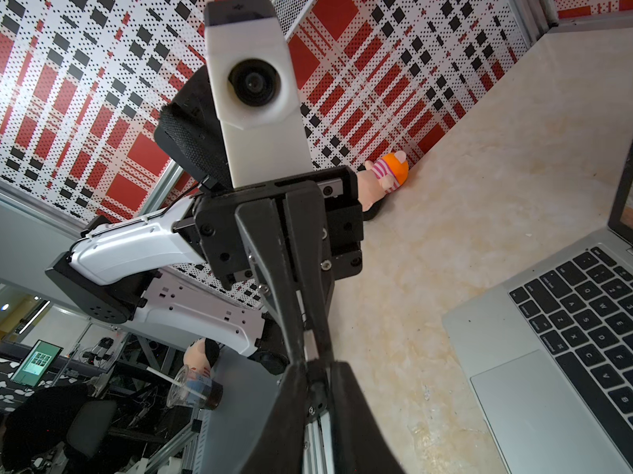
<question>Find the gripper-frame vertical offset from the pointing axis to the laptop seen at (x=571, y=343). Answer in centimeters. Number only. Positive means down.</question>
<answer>12.7</answer>
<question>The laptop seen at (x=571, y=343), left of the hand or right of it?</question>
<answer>right</answer>
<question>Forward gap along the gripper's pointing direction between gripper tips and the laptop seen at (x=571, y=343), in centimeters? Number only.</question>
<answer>13.6</answer>
